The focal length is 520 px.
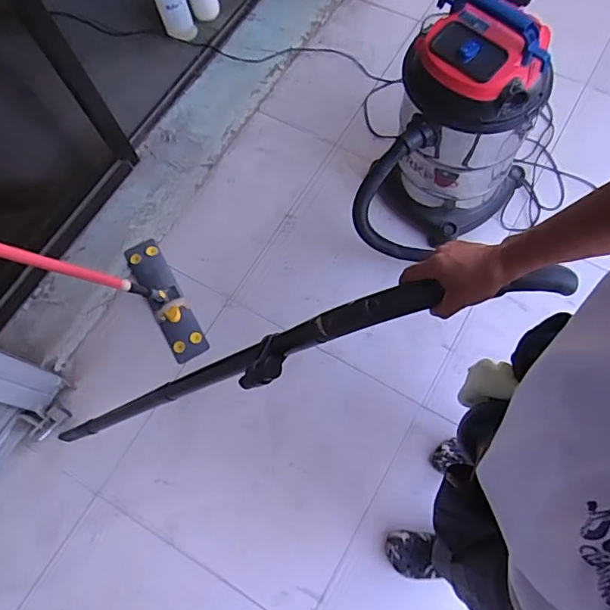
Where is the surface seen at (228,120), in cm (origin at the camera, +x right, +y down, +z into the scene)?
(-24.6, -60.0, 170.9)

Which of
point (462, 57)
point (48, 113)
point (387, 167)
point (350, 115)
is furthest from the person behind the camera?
point (350, 115)

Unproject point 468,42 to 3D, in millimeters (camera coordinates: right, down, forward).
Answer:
(328, -524, 1031)

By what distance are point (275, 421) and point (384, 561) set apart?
42.8 centimetres

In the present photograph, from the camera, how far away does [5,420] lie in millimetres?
1328

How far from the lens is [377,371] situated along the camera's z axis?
1.378 meters

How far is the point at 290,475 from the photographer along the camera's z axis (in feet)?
4.308

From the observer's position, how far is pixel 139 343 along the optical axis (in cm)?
145.4

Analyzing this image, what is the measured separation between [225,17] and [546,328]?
1644 mm

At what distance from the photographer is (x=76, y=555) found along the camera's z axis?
4.255 ft

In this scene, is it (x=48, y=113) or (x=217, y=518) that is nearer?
(x=217, y=518)

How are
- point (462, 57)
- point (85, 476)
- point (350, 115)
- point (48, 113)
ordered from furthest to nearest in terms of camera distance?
point (350, 115) > point (48, 113) > point (85, 476) > point (462, 57)

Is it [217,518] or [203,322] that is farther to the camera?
[203,322]

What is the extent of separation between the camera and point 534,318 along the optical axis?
52.86 inches

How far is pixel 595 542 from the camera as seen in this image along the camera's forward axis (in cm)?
27.3

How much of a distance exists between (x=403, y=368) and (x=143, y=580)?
0.825m

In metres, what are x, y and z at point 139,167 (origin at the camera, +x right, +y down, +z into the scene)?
(-0.515, -0.429, 1.651)

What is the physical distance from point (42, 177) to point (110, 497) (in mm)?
937

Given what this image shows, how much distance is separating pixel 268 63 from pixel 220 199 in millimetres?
512

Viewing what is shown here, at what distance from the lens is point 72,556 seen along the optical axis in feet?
4.254

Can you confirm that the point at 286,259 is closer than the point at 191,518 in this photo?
No

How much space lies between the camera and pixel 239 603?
1217 mm

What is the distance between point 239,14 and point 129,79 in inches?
18.67
